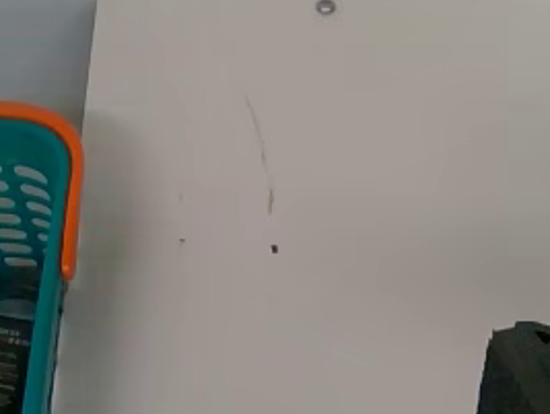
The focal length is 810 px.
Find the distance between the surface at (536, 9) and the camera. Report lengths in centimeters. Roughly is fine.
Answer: 61 centimeters.
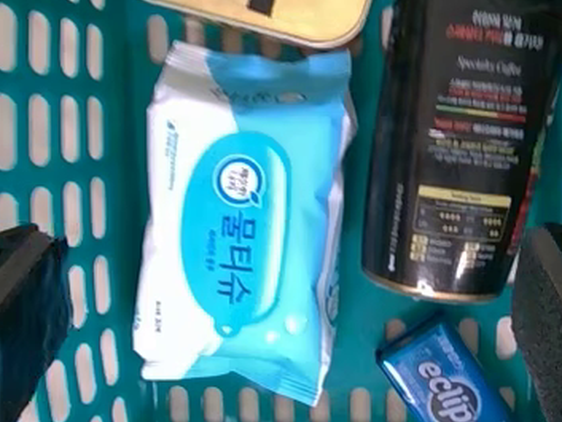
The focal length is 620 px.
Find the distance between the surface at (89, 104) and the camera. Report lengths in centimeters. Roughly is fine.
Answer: 27 centimeters.
